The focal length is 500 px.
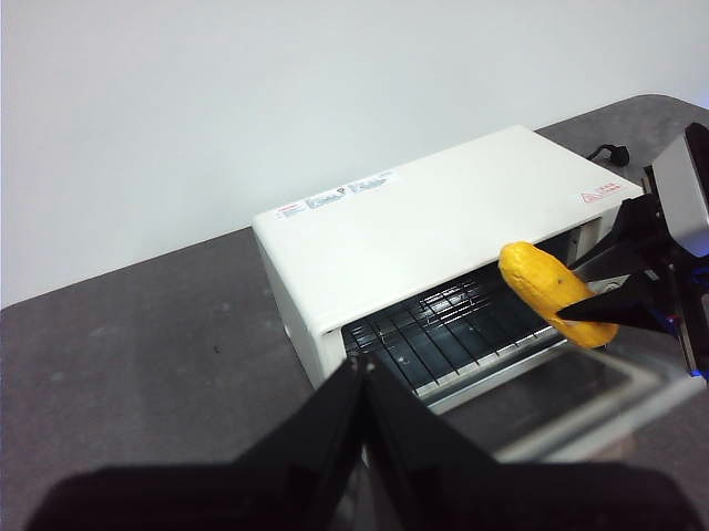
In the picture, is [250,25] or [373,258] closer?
[373,258]

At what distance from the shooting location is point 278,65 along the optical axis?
757 mm

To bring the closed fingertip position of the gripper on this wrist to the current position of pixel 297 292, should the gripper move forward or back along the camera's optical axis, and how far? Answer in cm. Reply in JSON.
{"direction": "forward", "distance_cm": 31.9}

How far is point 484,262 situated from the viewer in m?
0.437

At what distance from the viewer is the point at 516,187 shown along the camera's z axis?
0.517 m

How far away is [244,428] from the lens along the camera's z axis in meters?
0.582

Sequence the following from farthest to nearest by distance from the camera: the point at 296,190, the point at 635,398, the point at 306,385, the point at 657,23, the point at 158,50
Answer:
the point at 657,23 → the point at 296,190 → the point at 158,50 → the point at 306,385 → the point at 635,398

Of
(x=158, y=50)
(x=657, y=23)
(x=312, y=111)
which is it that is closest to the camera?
(x=158, y=50)

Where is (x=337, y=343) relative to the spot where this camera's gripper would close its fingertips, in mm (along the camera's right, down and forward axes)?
(-22, 35, 298)

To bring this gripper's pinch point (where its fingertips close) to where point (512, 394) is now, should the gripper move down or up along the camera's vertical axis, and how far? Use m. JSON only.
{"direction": "down", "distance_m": 0.114}

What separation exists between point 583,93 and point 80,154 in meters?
0.904

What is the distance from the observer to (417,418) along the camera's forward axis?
0.301 ft

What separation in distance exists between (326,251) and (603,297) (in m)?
0.241

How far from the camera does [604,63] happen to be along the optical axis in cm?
97.8

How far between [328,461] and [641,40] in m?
1.148

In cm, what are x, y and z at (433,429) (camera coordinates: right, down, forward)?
(1.2, 2.9, 8.8)

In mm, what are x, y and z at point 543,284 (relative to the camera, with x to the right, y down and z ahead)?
(144, 15, 403)

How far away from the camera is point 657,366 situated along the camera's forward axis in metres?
0.566

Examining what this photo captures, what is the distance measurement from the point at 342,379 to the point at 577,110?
106.9cm

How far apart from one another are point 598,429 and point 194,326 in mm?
533

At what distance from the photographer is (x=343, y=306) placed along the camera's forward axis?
1.374 feet

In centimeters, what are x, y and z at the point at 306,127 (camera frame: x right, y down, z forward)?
(-9.4, -23.0, 83.2)

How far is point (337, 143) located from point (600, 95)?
0.563 meters

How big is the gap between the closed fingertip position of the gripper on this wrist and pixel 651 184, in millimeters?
336

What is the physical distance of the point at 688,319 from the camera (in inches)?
13.09

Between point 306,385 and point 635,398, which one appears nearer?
point 635,398

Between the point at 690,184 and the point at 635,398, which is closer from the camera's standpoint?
the point at 690,184
